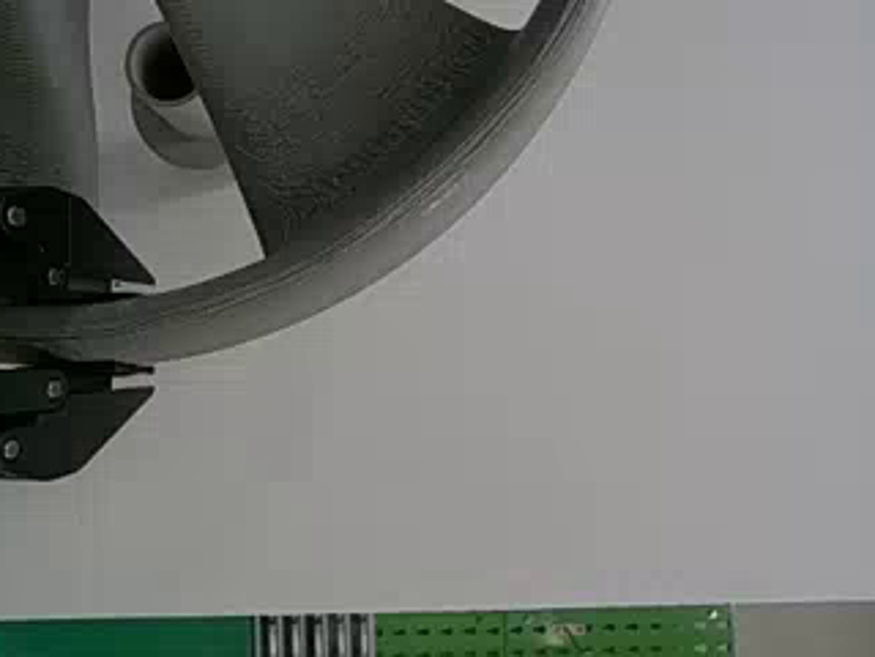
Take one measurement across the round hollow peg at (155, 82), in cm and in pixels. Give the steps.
Real size ≈ 6.2 cm
Opposite edges: (135, 37), (193, 167)
Size in pixels = √((193 − 135)² + (167 − 37)²) = 142 px
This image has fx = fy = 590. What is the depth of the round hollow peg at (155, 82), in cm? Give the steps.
Depth = focal length × real size / size in pixels = 590 × 6.2 / 142 = 25.8 cm
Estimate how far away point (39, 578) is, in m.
0.366
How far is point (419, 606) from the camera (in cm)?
36.7
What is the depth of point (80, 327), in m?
0.120
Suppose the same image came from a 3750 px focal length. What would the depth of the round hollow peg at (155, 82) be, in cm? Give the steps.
Depth = focal length × real size / size in pixels = 3750 × 6.2 / 142 = 163.7 cm
